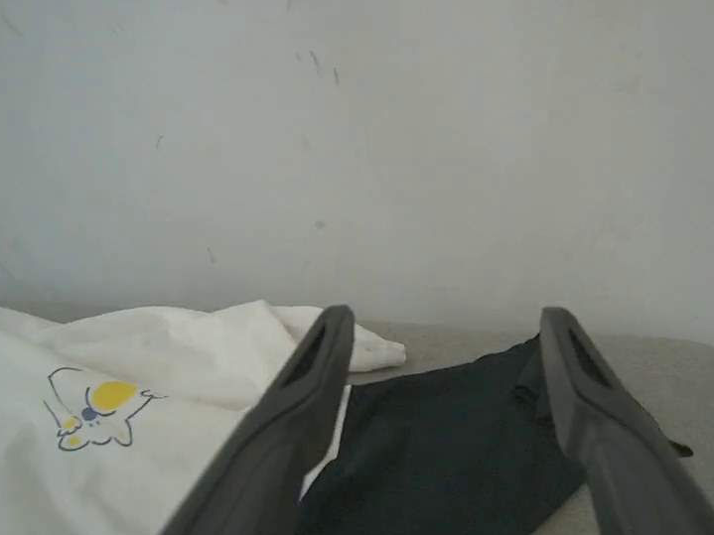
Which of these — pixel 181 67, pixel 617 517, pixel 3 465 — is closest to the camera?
pixel 617 517

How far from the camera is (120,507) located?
0.276 m

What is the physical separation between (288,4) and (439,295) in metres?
0.316

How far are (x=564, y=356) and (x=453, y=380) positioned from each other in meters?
0.279

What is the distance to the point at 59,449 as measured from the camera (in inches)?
12.59

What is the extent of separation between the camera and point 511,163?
0.452 meters

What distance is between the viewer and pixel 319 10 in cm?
42.1

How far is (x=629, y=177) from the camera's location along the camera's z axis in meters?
0.435

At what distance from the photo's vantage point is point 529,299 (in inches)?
20.58

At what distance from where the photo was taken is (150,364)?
35.4cm

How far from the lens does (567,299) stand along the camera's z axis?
0.515 meters

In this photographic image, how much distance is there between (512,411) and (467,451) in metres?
0.050

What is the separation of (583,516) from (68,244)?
58.2cm

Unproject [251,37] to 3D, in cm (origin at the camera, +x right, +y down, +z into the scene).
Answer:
(-9.1, -20.1, 44.4)

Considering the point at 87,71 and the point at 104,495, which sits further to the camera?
the point at 87,71

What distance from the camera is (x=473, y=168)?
1.516ft

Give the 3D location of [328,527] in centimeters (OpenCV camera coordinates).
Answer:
(-1.4, 13.0, 25.3)

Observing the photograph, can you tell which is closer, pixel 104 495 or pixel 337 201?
pixel 104 495

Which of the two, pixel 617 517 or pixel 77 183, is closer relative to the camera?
pixel 617 517

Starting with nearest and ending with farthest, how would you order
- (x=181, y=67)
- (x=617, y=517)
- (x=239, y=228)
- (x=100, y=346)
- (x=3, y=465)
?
(x=617, y=517)
(x=3, y=465)
(x=100, y=346)
(x=181, y=67)
(x=239, y=228)

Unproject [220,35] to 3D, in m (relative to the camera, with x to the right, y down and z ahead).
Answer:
(-0.117, -0.203, 0.449)

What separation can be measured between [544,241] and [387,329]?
0.192 metres

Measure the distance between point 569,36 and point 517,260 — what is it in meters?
0.223
